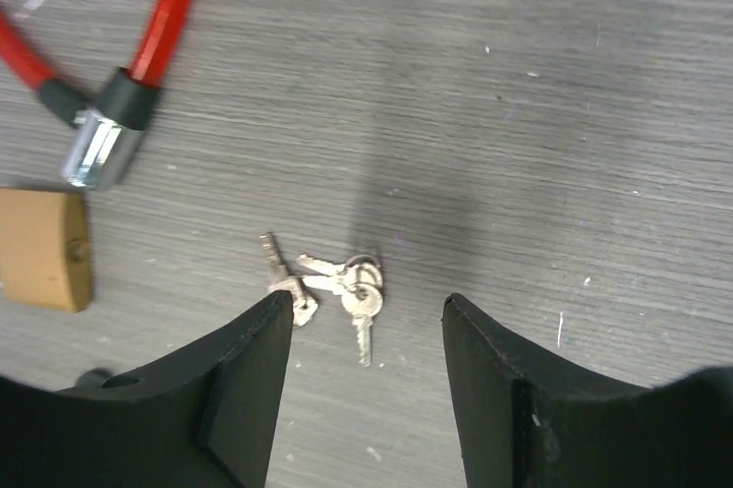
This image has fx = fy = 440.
**Question:** side-to-side offset of the brass padlock from fingertips
**Answer:** 17.8 cm left

**Question:** Is the silver key seen at [307, 307] on the gripper's right or left side?
**Answer:** left

**Question:** What is the forward (approach-axis) distance from the jaw tips to the brass padlock?
**Answer:** 5.9 cm

**Question:** What's the remaining forward stroke to the silver key seen at [307, 307]?
**Answer:** 3.6 cm

